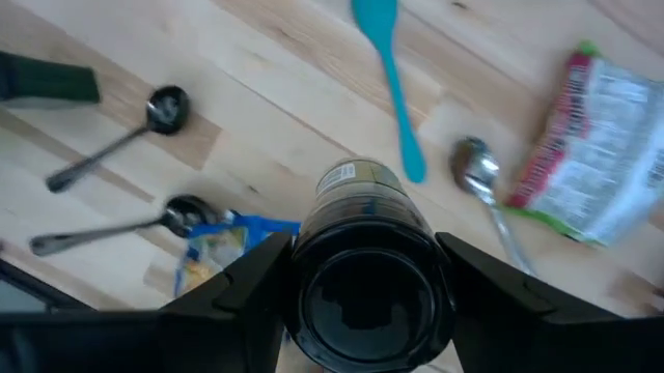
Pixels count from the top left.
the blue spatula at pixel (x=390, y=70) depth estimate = 27.9 centimeters.
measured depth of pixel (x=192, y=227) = 29.0 centimeters.
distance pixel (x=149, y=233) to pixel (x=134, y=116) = 11.1 centimeters.
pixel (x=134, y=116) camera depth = 30.1 centimeters.
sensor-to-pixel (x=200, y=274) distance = 28.3 centimeters.
